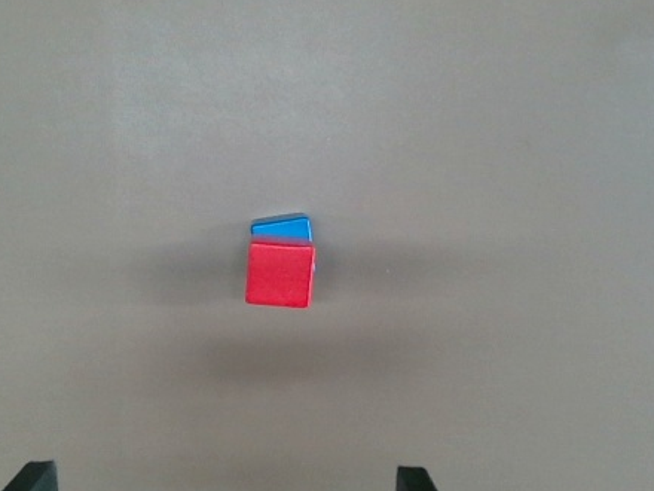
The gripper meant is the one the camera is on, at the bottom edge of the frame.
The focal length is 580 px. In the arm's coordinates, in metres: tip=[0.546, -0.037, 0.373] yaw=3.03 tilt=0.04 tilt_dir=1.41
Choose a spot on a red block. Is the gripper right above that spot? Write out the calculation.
Red block: pixel (281, 265)
Where the gripper would land: (252, 289)
Offset right in the image ≈ 0.022 m
Offset up in the image ≈ 0.019 m
Image right, in the arm's axes = (cos(yaw), sin(yaw)) = (cos(3.03), sin(3.03)) = (-0.994, 0.111)
Image up, in the arm's axes = (-sin(yaw), cos(yaw)) = (-0.111, -0.994)
Move = offset right × image right + offset up × image up = 0.022 × (-0.994, 0.111) + 0.019 × (-0.111, -0.994) = (-0.024, -0.016) m
New position = tip + move = (0.546, -0.037) + (-0.024, -0.016) = (0.522, -0.053) m
Distance to move = √((-0.024)² + (-0.016)²) = 0.029 m
Lined up (within 0.02 m)? 0.029 ≥ 0.02, so no
